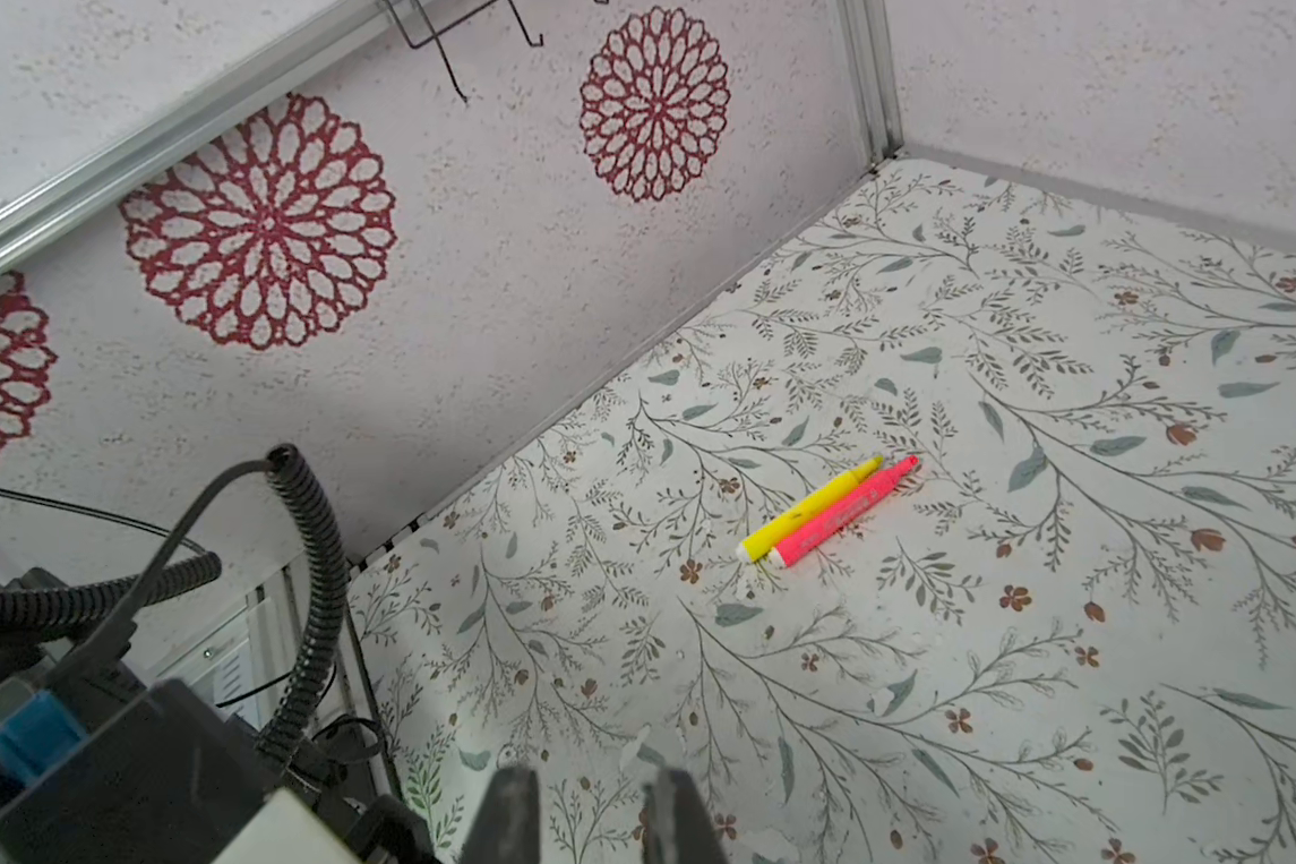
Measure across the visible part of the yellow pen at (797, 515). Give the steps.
Physical span ≈ 11.8 cm
Edge pixels: (744, 556), (877, 456)
Span in pixels = √((877 - 744)² + (556 - 456)²) = 166 px
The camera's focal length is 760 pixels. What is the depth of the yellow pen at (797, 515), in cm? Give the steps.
Depth = focal length · physical span / span in pixels = 760 · 11.8 / 166 = 54.0 cm
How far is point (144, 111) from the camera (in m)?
0.556
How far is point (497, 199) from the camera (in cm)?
70.5
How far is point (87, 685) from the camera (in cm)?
13.0
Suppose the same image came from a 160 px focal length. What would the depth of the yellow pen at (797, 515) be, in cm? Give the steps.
Depth = focal length · physical span / span in pixels = 160 · 11.8 / 166 = 11.4 cm
